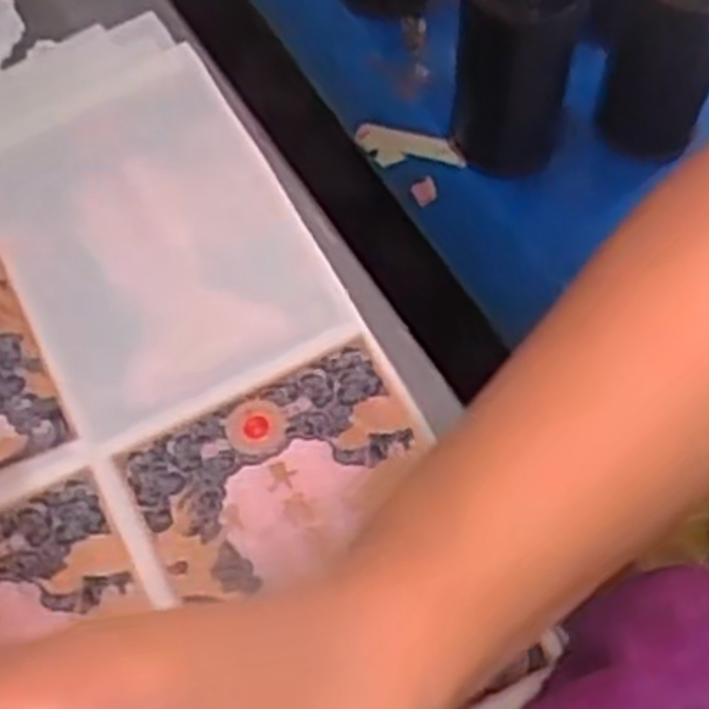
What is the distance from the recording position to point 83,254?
17.45 inches

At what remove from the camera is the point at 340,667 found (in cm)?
22.8

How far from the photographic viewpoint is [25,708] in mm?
206

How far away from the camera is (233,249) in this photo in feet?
1.43

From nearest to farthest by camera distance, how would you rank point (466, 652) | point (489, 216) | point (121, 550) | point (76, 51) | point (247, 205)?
point (466, 652) < point (121, 550) < point (247, 205) < point (76, 51) < point (489, 216)

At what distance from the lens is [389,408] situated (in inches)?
15.60

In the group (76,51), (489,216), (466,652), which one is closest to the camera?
(466,652)

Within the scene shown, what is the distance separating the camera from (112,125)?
0.47 meters

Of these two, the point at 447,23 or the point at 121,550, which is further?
the point at 447,23

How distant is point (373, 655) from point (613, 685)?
4.44 inches

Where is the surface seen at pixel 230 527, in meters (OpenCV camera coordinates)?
(-0.041, 0.058, 0.383)

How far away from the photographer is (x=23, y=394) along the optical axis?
413mm

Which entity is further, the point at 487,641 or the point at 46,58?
the point at 46,58

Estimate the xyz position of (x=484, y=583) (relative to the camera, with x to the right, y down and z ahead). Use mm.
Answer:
(30, 53, 255)

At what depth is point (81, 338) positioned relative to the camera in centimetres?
42.1

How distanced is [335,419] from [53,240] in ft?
0.45

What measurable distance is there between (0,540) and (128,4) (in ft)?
0.77

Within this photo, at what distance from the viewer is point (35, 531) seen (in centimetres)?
38.7

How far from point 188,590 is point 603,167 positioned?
1.818ft

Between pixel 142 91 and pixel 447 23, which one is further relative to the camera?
pixel 447 23

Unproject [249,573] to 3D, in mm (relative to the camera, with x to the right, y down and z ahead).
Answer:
(-34, 72, 374)

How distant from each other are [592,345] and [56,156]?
25.9 centimetres

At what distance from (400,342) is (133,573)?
0.396 feet
